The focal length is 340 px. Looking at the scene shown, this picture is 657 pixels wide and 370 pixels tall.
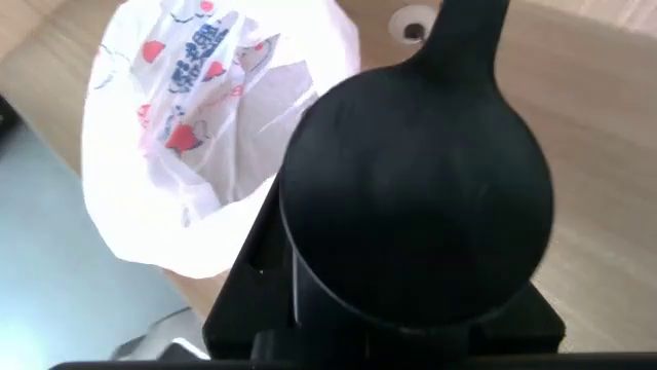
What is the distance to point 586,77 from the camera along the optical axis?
0.319 metres

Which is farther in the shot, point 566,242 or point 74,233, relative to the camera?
point 74,233

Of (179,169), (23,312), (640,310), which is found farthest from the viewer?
(23,312)

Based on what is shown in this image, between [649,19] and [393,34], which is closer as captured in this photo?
[649,19]

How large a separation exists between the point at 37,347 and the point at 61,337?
3.86 inches

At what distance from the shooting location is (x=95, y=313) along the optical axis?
1.152 metres

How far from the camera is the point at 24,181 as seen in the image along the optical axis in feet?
4.841

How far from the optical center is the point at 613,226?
0.272m

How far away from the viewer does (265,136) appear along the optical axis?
389 mm

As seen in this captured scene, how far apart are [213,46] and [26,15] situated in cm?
43.5

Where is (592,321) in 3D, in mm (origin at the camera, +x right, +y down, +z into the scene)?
(203, 105, 252)

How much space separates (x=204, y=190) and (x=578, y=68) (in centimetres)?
40.3

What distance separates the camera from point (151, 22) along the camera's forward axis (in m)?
0.371

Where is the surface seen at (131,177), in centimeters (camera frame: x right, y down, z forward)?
(-20.2, -0.7, 34.2)

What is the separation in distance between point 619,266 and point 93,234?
1.519m

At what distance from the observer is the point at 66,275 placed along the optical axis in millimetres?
1239

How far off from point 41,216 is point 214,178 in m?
1.465

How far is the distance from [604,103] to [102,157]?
467 millimetres

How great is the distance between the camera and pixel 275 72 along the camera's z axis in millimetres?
423

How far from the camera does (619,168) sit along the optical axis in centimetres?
28.5

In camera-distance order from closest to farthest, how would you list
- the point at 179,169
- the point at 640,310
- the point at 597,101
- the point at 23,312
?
the point at 640,310 < the point at 597,101 < the point at 179,169 < the point at 23,312

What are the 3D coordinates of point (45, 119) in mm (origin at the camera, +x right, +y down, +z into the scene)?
(-424, -97, 496)
